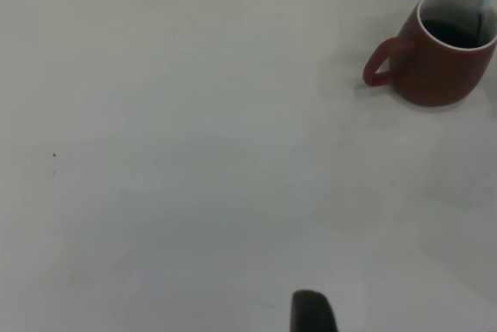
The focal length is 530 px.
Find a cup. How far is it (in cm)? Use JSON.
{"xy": [440, 53], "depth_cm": 51.4}
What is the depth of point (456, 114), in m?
0.569
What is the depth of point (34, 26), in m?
0.622
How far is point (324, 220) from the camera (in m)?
0.514
